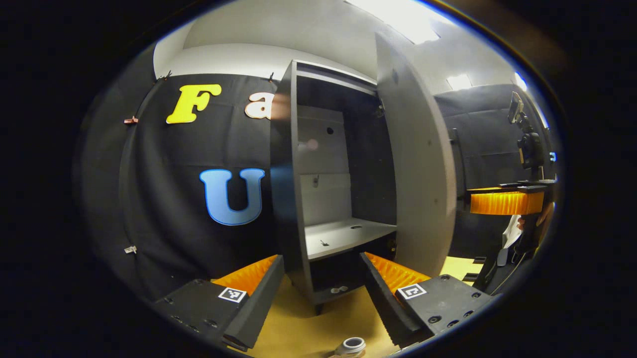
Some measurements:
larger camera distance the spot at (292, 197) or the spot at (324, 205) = spot at (324, 205)
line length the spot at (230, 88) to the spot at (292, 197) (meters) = 0.866
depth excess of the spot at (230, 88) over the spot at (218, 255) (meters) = 0.094
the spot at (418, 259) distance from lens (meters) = 0.390
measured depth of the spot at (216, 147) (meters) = 0.636
